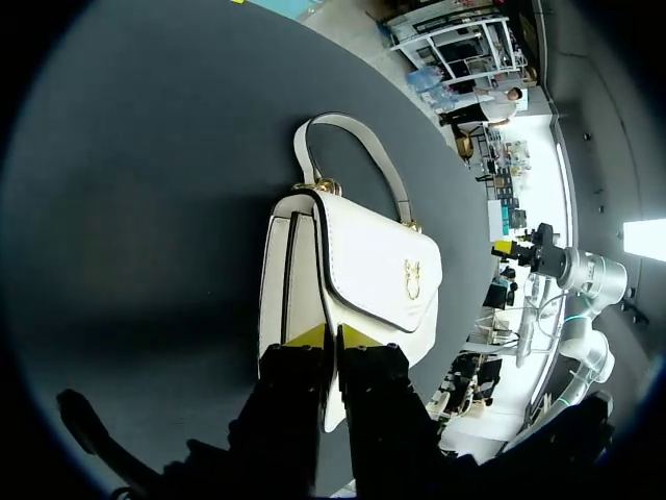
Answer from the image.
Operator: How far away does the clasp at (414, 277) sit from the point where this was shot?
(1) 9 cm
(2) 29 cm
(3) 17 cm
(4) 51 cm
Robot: 3
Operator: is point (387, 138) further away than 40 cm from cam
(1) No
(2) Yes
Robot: 1
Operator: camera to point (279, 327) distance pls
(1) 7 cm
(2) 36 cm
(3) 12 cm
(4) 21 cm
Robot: 3
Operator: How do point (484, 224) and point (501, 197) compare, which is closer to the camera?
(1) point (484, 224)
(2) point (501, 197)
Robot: 1
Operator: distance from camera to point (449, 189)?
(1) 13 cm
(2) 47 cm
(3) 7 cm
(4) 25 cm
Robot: 2
